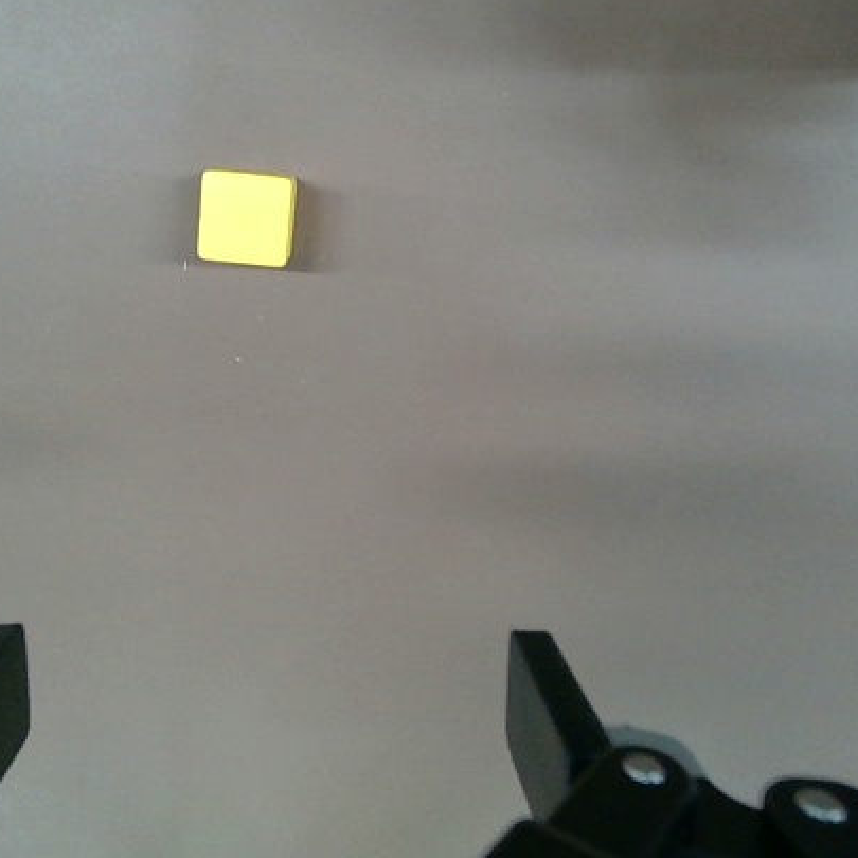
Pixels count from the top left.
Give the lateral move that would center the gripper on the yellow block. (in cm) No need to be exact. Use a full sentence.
Taken left-right from the claw, the yellow block is located 3 centimeters to the left.
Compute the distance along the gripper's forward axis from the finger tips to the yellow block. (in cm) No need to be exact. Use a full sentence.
The gripper's remaining advance to be level with the yellow block is 30 centimeters.
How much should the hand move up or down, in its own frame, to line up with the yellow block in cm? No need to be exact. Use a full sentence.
In the end effector frame, the vertical misalignment between the approach axis and the yellow block is 10 centimeters up.
